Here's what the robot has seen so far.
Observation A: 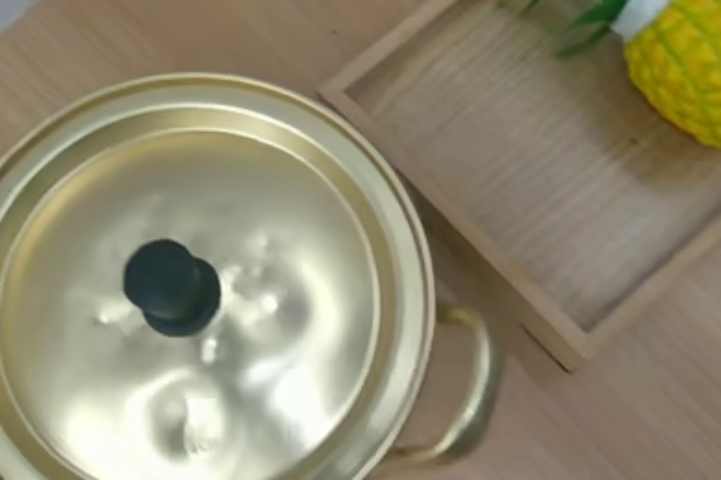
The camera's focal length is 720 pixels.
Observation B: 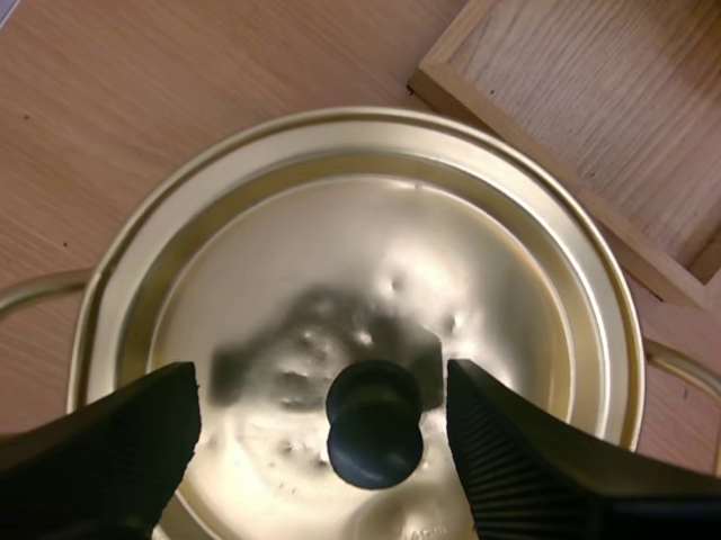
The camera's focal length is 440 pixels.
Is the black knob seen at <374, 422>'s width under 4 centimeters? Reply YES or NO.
YES.
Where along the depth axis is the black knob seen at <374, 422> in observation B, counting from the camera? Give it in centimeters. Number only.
10.3
